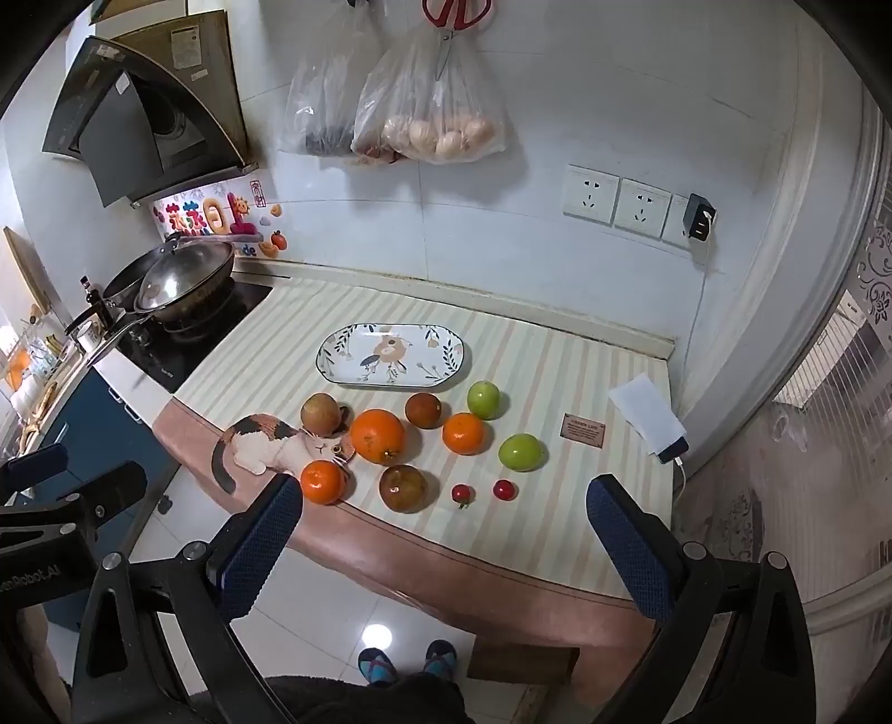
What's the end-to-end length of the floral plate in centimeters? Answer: 28.0 cm
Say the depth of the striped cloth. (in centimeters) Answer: 61.6 cm
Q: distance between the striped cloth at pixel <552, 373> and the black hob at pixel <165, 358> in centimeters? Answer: 94.8 cm
